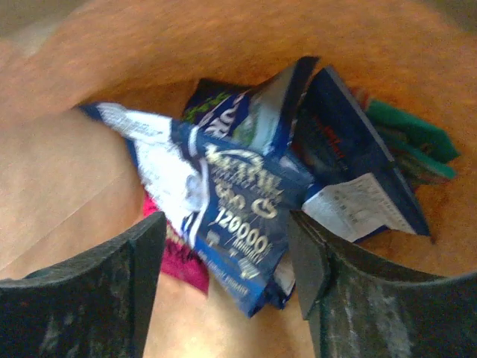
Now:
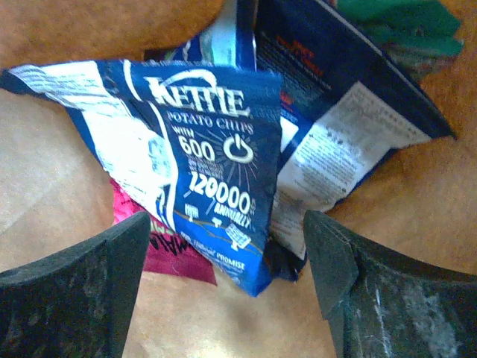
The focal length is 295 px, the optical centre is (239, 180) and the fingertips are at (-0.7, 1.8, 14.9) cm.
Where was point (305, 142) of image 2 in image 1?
[316, 197]
